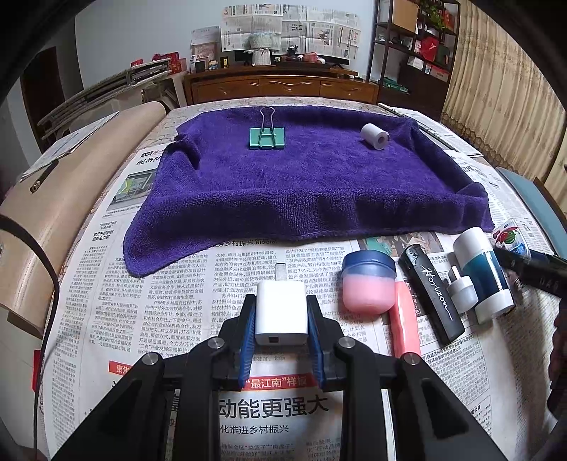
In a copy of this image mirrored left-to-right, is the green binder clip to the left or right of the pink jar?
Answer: right
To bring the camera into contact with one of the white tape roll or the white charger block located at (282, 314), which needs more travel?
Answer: the white tape roll
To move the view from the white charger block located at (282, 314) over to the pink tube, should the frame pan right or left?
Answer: right
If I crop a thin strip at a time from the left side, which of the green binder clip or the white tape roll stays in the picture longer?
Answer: the white tape roll
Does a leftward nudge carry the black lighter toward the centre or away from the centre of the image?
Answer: toward the centre
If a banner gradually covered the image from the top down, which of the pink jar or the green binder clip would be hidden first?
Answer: the green binder clip
